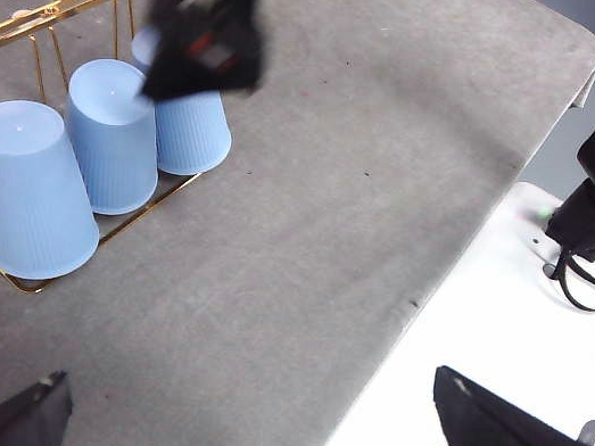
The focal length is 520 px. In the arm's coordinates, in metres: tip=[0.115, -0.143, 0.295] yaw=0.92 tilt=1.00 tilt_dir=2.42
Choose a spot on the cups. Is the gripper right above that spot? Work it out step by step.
Cups: at (114, 130)
Going straight down, the gripper lands: below the picture
Gap right in the picture ≈ -0.085 m
Gap up in the picture ≈ 0.240 m
Picture right, in the arm's axes = (cos(yaw), sin(yaw)) = (cos(0.92), sin(0.92)) = (0.606, 0.796)
Picture up, in the arm's axes = (-sin(yaw), cos(yaw)) = (-0.796, 0.606)
Move = gap right × picture right + gap up × picture up = -0.085 × (0.606, 0.796) + 0.240 × (-0.796, 0.606) = (-0.243, 0.078) m
Target = tip + move = (0.115, -0.143) + (-0.243, 0.078) = (-0.128, -0.065) m
Length of the move = √((-0.243)² + 0.078²) = 0.255 m
Lined up (within 0.02 m)? 0.255 ≥ 0.02, so no
